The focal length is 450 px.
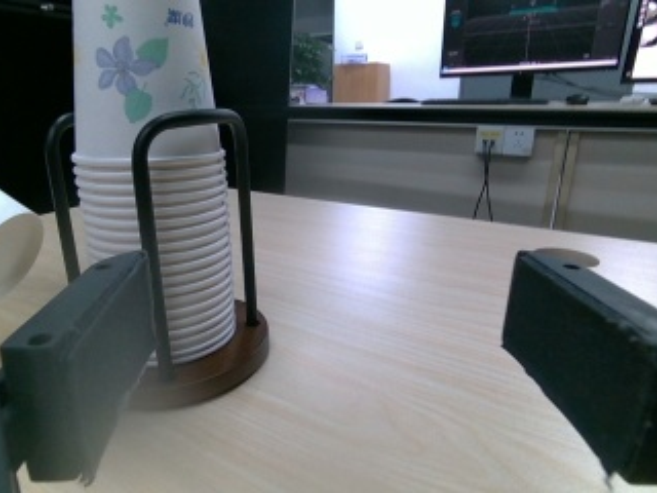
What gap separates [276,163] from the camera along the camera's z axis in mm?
1523

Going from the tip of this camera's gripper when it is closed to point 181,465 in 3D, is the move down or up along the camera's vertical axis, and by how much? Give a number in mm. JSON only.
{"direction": "down", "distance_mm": 78}

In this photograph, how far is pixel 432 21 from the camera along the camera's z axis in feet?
9.709

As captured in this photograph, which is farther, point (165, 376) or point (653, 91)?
point (653, 91)

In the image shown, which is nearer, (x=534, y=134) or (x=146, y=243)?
(x=146, y=243)

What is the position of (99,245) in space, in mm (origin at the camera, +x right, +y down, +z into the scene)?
(-103, 0, 192)

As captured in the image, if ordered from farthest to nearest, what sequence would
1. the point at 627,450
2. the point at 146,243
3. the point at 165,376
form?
the point at 165,376
the point at 146,243
the point at 627,450

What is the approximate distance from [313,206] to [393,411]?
0.379 metres

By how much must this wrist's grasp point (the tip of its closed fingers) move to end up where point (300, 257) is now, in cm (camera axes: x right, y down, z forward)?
(-2.4, 0.4, 27.6)

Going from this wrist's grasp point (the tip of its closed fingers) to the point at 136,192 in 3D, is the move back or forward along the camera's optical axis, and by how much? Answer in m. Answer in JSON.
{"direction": "forward", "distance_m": 0.055}

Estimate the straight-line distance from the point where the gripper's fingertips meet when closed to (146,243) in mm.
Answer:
95

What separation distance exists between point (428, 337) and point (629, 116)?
53.10 inches

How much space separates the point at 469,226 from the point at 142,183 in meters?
0.383

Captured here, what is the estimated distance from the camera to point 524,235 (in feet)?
1.511

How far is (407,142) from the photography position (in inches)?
63.79

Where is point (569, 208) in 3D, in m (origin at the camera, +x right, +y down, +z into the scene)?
(0.745, -0.118, 1.454)

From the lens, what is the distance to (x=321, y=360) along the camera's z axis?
239mm

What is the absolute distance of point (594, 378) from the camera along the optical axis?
3.12 inches

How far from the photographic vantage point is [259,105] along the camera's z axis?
4.792 ft

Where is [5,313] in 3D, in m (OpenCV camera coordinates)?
(-0.217, 0.045, 0.280)

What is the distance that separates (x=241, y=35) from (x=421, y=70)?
2.011 m

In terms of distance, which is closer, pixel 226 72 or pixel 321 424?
pixel 321 424

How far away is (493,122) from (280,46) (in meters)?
0.713

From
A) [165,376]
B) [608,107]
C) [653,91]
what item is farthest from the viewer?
[653,91]

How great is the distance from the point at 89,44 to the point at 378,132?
1.549 meters

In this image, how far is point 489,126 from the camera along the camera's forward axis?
1461 millimetres

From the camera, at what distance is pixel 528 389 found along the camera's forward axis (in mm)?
220
